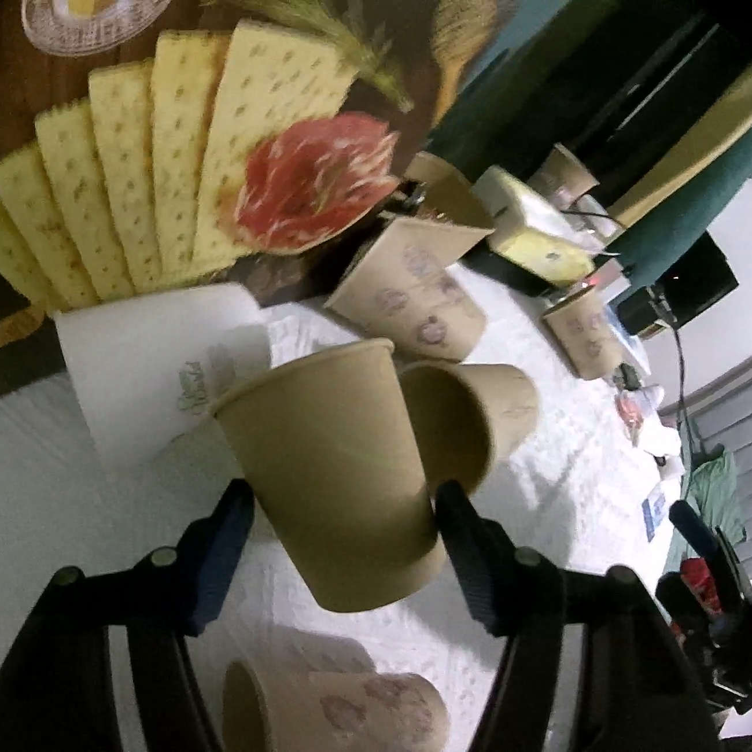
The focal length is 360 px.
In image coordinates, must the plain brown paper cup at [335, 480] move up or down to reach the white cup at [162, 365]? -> up
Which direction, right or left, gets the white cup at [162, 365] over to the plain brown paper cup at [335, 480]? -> right
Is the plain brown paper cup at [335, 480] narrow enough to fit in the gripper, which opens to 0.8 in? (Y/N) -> N.
